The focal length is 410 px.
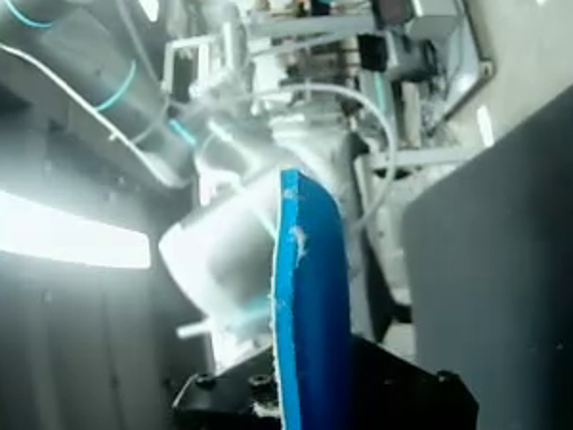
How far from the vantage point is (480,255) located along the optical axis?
0.361 meters

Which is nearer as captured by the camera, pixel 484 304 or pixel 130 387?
pixel 484 304

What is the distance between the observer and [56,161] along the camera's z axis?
9.884ft

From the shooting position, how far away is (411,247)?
24.81 inches

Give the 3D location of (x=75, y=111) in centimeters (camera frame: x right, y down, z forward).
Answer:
(-180.1, -84.1, 300.8)

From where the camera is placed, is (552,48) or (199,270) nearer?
(199,270)

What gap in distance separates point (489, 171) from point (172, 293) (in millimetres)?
5174

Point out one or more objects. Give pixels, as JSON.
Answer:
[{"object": "insole", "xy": [308, 360]}]

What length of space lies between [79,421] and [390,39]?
4.000 meters

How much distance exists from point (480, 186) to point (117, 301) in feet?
14.427

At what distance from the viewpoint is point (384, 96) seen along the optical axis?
305.8 cm

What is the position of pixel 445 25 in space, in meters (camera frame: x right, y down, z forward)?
(0.737, -0.888, 1.643)

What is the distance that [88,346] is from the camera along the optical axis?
3.442 m

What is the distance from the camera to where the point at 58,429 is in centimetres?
273.2

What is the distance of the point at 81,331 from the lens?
3352mm

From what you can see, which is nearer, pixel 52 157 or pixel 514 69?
pixel 514 69

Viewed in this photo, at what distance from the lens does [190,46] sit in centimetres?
202.1

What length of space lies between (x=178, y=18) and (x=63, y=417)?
4.785 metres
